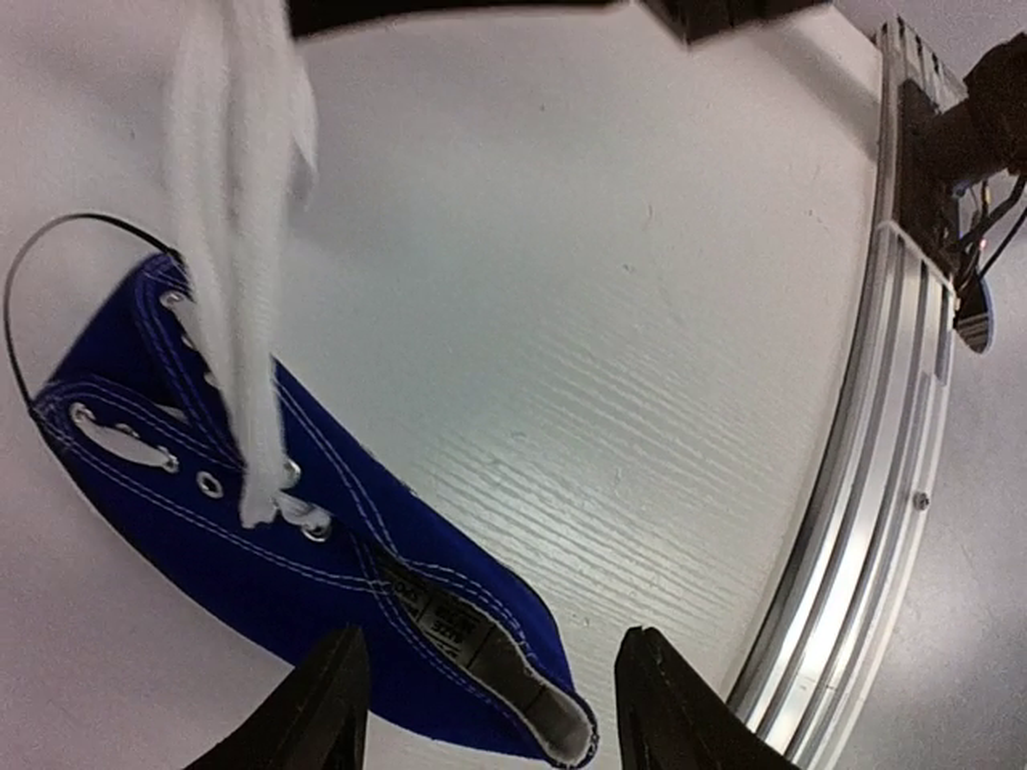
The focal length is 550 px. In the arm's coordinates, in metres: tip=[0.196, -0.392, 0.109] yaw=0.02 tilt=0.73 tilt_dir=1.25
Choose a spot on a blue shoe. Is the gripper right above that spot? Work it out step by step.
Blue shoe: pixel (469, 661)
Spot straight below the gripper: (449, 604)
Gap right in the image ~ 0.007 m
Gap up in the image ~ -0.020 m
Image right, in the arm's axes = (cos(yaw), sin(yaw)) = (cos(0.02), sin(0.02)) = (1.000, 0.020)
Image up, in the arm's axes = (-sin(yaw), cos(yaw)) = (-0.020, 1.000)
Move = gap right * image right + gap up * image up = 0.007 * (1.000, 0.020) + (-0.020) * (-0.020, 1.000) = (0.007, -0.020) m
Target = tip + move = (0.196, -0.392) + (0.007, -0.020) = (0.203, -0.412) m
Length of the move = sqrt(0.007**2 + (-0.020)**2) = 0.021 m
Lined up (within 0.02 m)? 0.021 >= 0.02, so no
